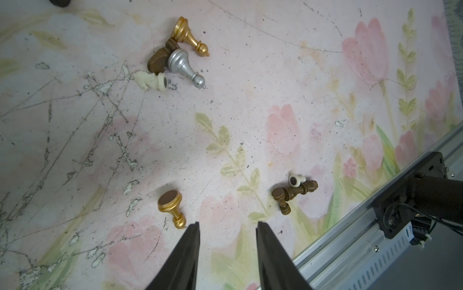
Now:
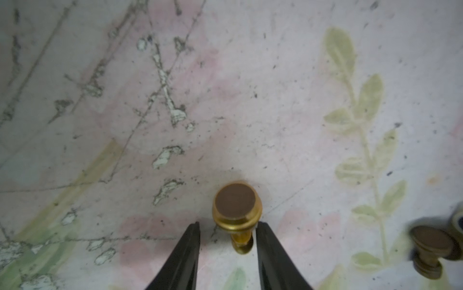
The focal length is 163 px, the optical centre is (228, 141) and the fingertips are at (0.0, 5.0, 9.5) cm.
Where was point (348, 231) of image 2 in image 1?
[239, 202]
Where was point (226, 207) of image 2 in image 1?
[165, 202]
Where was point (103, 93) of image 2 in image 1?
[93, 163]
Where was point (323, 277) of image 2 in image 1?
[237, 234]
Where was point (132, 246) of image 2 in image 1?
[116, 247]
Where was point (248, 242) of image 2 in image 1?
[182, 220]
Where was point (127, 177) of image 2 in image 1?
[109, 204]
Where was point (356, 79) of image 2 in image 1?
[215, 129]
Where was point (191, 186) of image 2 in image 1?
[146, 199]
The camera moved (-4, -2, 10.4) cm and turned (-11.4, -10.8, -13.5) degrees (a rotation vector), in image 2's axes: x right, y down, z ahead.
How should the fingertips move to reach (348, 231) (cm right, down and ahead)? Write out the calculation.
Match in image 1: (239, 202)
Lens distortion: small
Without the rotation = (239, 202) rotated by (11.4, 10.8, 13.5) degrees = (258, 173)
Parallax in x = 258 − 348 = -90 px
Pixels from centre = 258 − 228 = 30 px
Depth = (focal length × move right − pixels from centre × move ahead) / parallax = (163 × (-4) − 30 × 10.4) / (-90) = (-652 − 312) / (-90) = -964 / (-90) = 10.7 cm
Right of the camera ≈ 7.9 cm
Down from the camera ≈ 5.5 cm
Offset = (right, down, depth) − fingertips = (7.9, 5.5, 10.7) − (0.0, 5.0, 9.5) = (7.9, 0.5, 1.2) cm
Would the fingertips close on that exact spot? no
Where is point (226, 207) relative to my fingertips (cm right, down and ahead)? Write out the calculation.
Match in image 1: (165, 202)
Lens distortion: small
Without the rotation = (165, 202) rotated by (11.4, 10.8, 13.5) degrees = (193, 154)
Parallax in y = 154 − 207 = -53 px
Pixels from centre = 154 − 141 = 13 px
Depth = (focal length × move down − pixels from centre × move ahead) / parallax = (163 × (-2) − 13 × 10.4) / (-53) = (-326 − 135.2) / (-53) = -461.2 / (-53) = 8.7 cm
Right of the camera ≈ -0.1 cm
Down from the camera ≈ 3.3 cm
Offset = (right, down, depth) − fingertips = (-0.1, 3.3, 8.7) − (0.0, 5.0, 9.5) = (-0.1, -1.7, -0.8) cm
Would the fingertips close on that exact spot? no
